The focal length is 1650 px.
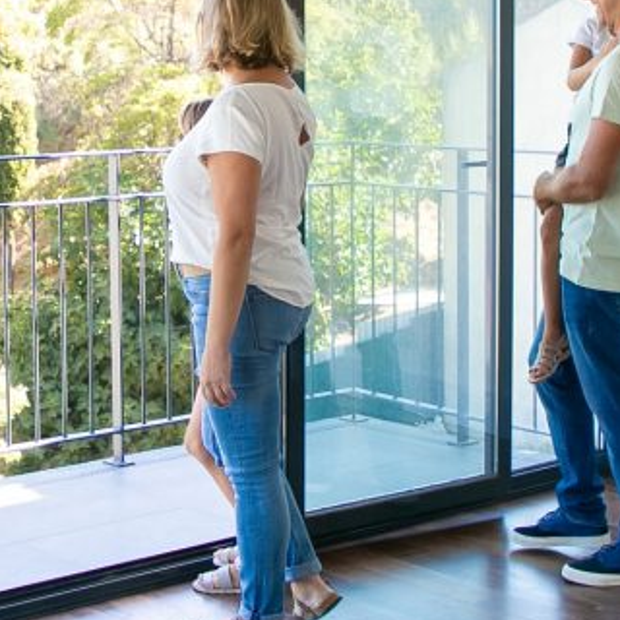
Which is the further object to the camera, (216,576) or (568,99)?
(568,99)

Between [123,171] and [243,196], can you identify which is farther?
[123,171]

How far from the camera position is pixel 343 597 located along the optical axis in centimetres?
417

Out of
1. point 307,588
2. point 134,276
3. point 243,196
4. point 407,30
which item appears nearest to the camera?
point 243,196

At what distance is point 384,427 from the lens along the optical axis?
483 cm

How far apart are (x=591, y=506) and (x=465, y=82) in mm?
1295

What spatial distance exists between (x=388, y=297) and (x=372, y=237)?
0.19m

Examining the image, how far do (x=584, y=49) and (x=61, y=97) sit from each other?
5.81 meters

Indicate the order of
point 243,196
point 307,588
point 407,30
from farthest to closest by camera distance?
point 407,30
point 307,588
point 243,196

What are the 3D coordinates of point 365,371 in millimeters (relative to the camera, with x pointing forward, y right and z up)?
(4779, 159, -176)

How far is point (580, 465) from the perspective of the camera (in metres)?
4.61

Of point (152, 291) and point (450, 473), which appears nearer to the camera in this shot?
point (450, 473)

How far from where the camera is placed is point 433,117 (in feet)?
15.9

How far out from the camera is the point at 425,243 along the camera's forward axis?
4.89 meters

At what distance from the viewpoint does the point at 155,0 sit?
10025 mm

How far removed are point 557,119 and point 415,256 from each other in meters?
0.77

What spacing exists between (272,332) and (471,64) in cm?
169

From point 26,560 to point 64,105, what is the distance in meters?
5.64

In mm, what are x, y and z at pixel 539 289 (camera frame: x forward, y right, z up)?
(5313, 737, 66)

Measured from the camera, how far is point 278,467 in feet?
11.9

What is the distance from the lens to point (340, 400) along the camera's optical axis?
4702 mm

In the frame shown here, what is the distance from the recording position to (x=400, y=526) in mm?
4812

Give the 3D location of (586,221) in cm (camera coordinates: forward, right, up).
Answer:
(414, 69, 22)
